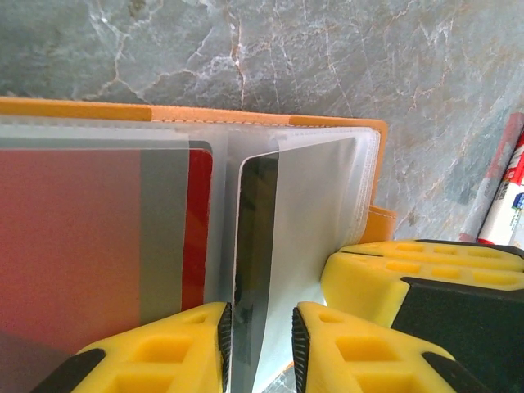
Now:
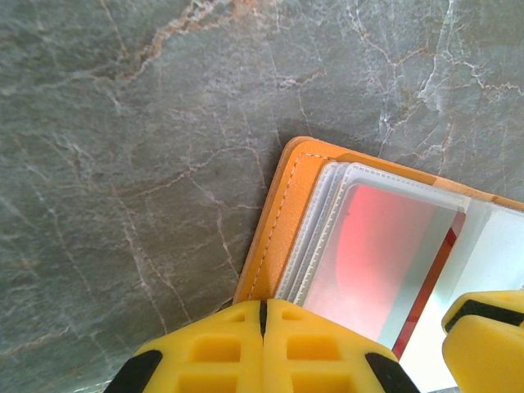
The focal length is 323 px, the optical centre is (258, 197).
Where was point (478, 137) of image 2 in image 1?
[288, 43]
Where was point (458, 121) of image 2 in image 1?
[246, 22]
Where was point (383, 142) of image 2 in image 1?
[116, 55]
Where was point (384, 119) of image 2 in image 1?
[101, 19]
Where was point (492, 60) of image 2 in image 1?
out of view
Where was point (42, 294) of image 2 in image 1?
out of view
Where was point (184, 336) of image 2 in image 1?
on the gripper
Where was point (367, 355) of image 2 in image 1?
on the gripper
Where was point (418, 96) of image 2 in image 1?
out of view
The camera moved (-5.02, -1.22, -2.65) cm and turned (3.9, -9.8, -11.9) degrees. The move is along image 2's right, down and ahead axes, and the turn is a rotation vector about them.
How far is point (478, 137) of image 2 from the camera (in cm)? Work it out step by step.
In image 1: (288, 43)
Lens distortion: small
Corrected for the turn = (288, 43) rotated by (-3.9, 9.8, 11.9) degrees = (373, 79)
Disparity in x = 373 - 478 = -105 px
Pixels from centre = 373 - 258 = 115 px
Depth = (focal length × move right - pixels from centre × move ahead) / disparity = (323 × (-5.02) - 115 × (-2.65)) / (-105) = (-1621.46 - (-304.75)) / (-105) = -1316.71 / (-105) = 12.5 cm
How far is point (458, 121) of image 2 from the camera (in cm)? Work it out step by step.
In image 1: (246, 22)
Lens distortion: small
Corrected for the turn = (246, 22) rotated by (-3.9, 9.8, 11.9) degrees = (334, 54)
Disparity in x = 334 - 458 = -124 px
Pixels from centre = 334 - 258 = 76 px
Depth = (focal length × move right - pixels from centre × move ahead) / disparity = (323 × (-5.02) - 76 × (-2.65)) / (-124) = (-1621.46 - (-201.4)) / (-124) = -1420.06 / (-124) = 11.5 cm
